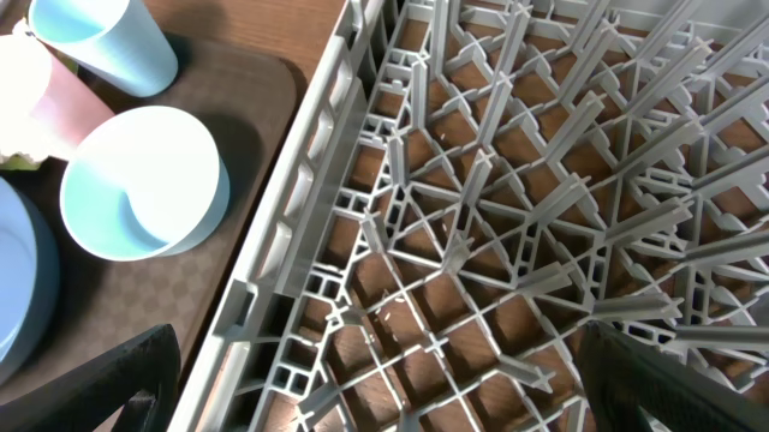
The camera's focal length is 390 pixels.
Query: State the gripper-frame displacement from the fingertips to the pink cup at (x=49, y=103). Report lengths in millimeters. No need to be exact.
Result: 234 mm left, 29 mm up and 206 mm forward
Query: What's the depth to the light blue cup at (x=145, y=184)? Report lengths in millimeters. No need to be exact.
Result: 328 mm
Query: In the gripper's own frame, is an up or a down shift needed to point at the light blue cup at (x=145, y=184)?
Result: down
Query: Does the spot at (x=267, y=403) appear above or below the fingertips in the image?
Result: below
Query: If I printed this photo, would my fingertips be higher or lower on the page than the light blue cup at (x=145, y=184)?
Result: lower
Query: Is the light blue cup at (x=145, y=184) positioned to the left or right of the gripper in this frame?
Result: left
